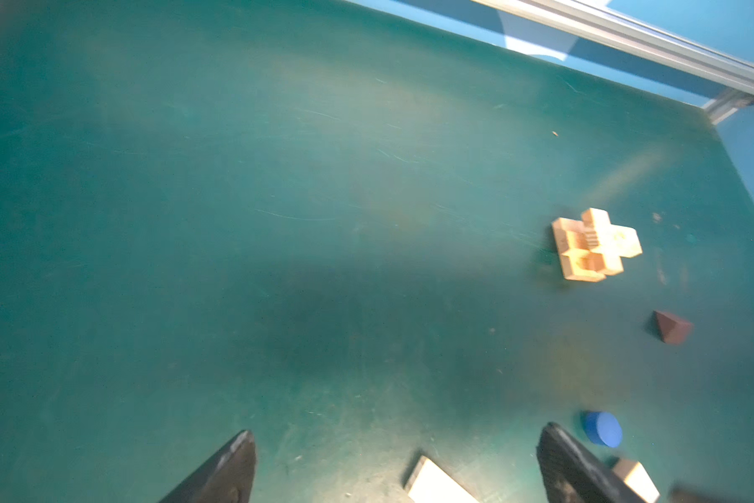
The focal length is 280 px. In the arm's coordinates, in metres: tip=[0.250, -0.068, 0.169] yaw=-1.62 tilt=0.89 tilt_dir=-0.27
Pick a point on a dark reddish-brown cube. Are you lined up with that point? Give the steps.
Dark reddish-brown cube: at (672, 326)
Going straight down, the gripper lands at: (343, 419)
Offset right in the image ≈ 0.404 m
Offset up in the image ≈ 0.094 m
Image right, in the arm's axes = (cos(yaw), sin(yaw)) = (cos(-1.62), sin(-1.62)) = (-0.049, -0.999)
Image up, in the arm's axes = (-sin(yaw), cos(yaw)) = (0.999, -0.049)
Move = offset right × image right + offset up × image up = 0.404 × (-0.049, -0.999) + 0.094 × (0.999, -0.049) = (0.074, -0.408) m
Target = tip + move = (0.250, -0.068) + (0.074, -0.408) = (0.324, -0.476) m
Distance to move = √(0.074² + (-0.408)²) = 0.415 m
Lined up (within 0.02 m)? 0.415 ≥ 0.02, so no
